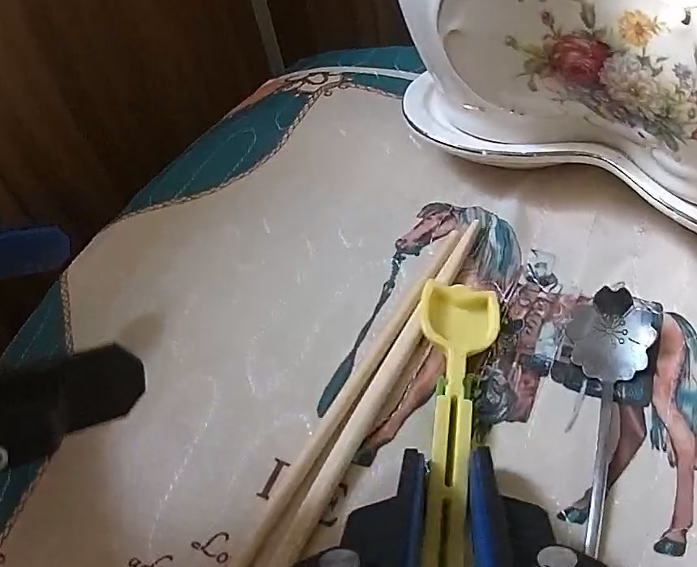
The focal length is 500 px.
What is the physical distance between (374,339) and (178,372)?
2.77 inches

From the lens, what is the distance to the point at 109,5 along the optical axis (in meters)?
0.347

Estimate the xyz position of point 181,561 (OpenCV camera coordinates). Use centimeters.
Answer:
(-5.1, 7.6, 12.1)

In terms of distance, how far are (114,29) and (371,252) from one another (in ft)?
1.161

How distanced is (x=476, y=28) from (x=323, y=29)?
40.6cm

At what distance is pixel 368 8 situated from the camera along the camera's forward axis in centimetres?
44.6

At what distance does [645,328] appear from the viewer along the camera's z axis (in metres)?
0.127

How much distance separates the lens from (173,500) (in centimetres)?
13.4

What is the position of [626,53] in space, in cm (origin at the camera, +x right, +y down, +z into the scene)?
(7.7, -7.1, 11.9)

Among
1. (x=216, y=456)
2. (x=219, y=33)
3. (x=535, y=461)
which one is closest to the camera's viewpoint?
(x=535, y=461)

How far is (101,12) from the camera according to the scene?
1.126ft

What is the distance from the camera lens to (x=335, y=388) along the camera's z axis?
0.483ft

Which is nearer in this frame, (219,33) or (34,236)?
(34,236)

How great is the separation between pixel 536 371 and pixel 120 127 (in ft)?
1.345

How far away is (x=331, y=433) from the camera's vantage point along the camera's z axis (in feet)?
0.451

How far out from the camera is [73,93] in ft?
1.144

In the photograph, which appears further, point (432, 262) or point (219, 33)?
point (219, 33)

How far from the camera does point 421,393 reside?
0.138 m

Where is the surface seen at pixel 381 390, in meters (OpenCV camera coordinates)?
(0.009, 0.031, 0.142)

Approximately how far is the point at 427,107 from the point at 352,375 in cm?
11.9

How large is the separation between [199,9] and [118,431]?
43.2 centimetres

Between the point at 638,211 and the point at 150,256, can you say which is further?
the point at 150,256

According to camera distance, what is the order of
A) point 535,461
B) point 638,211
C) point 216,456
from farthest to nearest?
point 638,211
point 216,456
point 535,461
